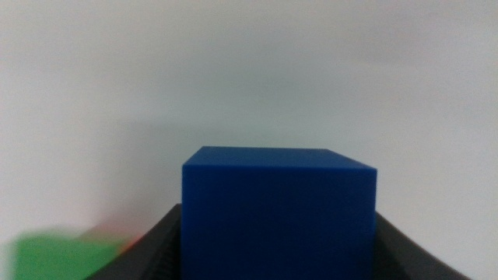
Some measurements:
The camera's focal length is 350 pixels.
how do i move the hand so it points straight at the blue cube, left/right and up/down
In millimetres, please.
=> right by 3 millimeters, up by 21 millimeters
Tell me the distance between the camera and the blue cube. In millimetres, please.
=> 99 millimeters
